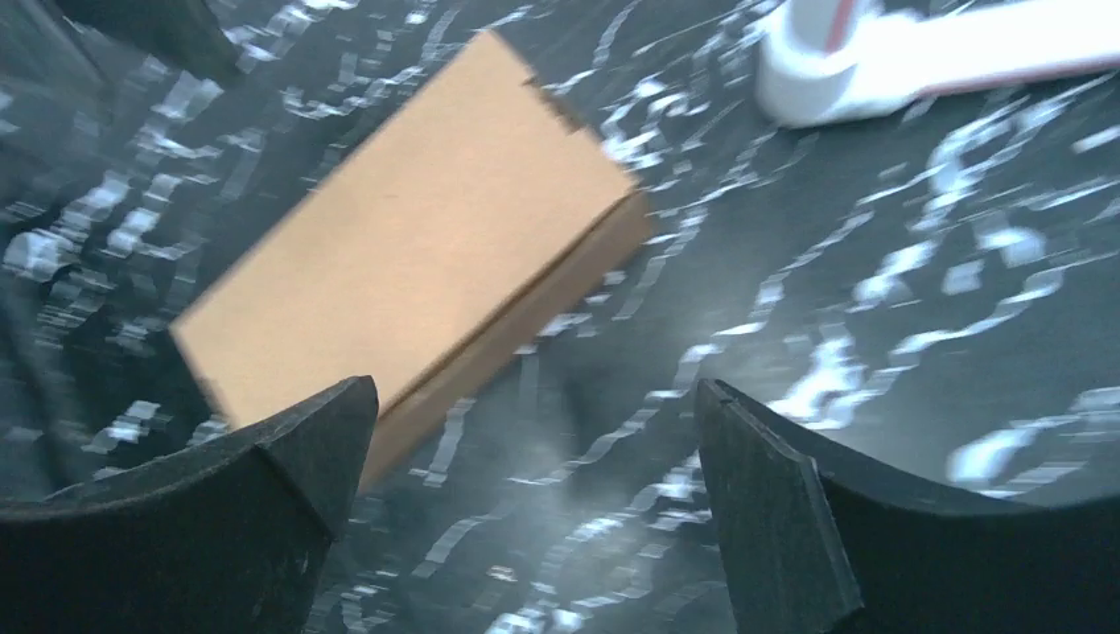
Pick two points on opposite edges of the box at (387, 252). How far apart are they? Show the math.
True span ≈ 10.7 cm
Opposite edges: (322, 184), (497, 369)
Span in pixels = √((497 - 322)² + (369 - 184)²) = 255 px
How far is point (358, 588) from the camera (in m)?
0.26
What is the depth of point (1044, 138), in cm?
23.1
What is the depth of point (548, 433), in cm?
25.1
